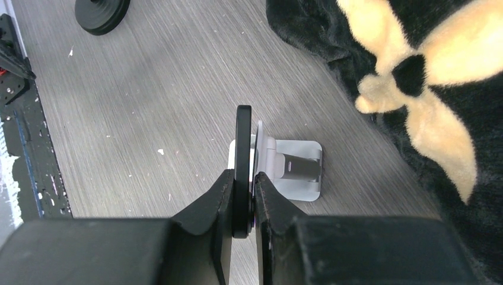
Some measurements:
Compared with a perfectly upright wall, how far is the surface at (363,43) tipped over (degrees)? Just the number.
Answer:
8
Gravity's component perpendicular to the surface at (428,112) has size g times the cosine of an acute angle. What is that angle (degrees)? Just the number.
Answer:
78
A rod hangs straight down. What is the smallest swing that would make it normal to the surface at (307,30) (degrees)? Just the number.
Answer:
14
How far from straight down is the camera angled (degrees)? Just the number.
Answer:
21
